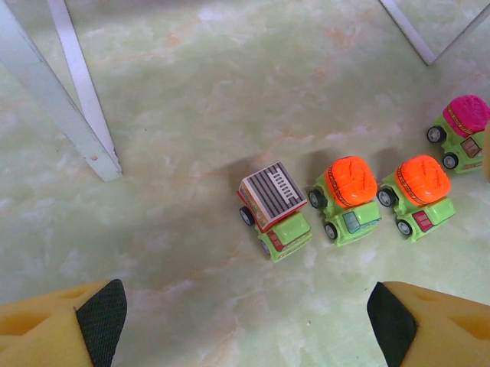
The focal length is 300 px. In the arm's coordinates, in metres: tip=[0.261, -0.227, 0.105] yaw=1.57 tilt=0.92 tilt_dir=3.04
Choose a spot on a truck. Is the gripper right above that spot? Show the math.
Truck: pixel (272, 199)
Where the gripper would land: (227, 292)
Gap right in the image ≈ 0.020 m
Gap up in the image ≈ 0.047 m
Image right, in the arm's axes = (cos(yaw), sin(yaw)) = (cos(1.57), sin(1.57)) = (0.001, 1.000)
Image up, in the arm's axes = (-sin(yaw), cos(yaw)) = (-1.000, 0.001)
Move = gap right × image right + gap up × image up = 0.020 × (0.001, 1.000) + 0.047 × (-1.000, 0.001) = (-0.047, 0.020) m
Target = tip + move = (0.261, -0.227) + (-0.047, 0.020) = (0.214, -0.207) m
Length of the move = √((-0.047)² + 0.020²) = 0.051 m
Lined up (within 0.02 m)? 0.051 ≥ 0.02, so no
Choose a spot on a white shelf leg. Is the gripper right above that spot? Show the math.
White shelf leg: pixel (21, 56)
Where the gripper would land: (227, 292)
Gap right in the image ≈ -0.078 m
Gap up in the image ≈ 0.064 m
Image right, in the arm's axes = (cos(yaw), sin(yaw)) = (cos(1.57), sin(1.57)) = (0.001, 1.000)
Image up, in the arm's axes = (-sin(yaw), cos(yaw)) = (-1.000, 0.001)
Move = gap right × image right + gap up × image up = -0.078 × (0.001, 1.000) + 0.064 × (-1.000, 0.001) = (-0.064, -0.078) m
Target = tip + move = (0.261, -0.227) + (-0.064, -0.078) = (0.197, -0.305) m
Length of the move = √((-0.064)² + (-0.078)²) = 0.101 m
Lined up (within 0.02 m)? 0.101 ≥ 0.02, so no
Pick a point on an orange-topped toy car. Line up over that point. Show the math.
Orange-topped toy car: pixel (416, 190)
Where the gripper would land: (227, 292)
Gap right in the image ≈ 0.110 m
Gap up in the image ≈ 0.059 m
Image right, in the arm's axes = (cos(yaw), sin(yaw)) = (cos(1.57), sin(1.57)) = (0.001, 1.000)
Image up, in the arm's axes = (-sin(yaw), cos(yaw)) = (-1.000, 0.001)
Move = gap right × image right + gap up × image up = 0.110 × (0.001, 1.000) + 0.059 × (-1.000, 0.001) = (-0.059, 0.110) m
Target = tip + move = (0.261, -0.227) + (-0.059, 0.110) = (0.202, -0.117) m
Length of the move = √((-0.059)² + 0.110²) = 0.125 m
Lined up before the move (within 0.02 m)? 0.125 ≥ 0.02, so no
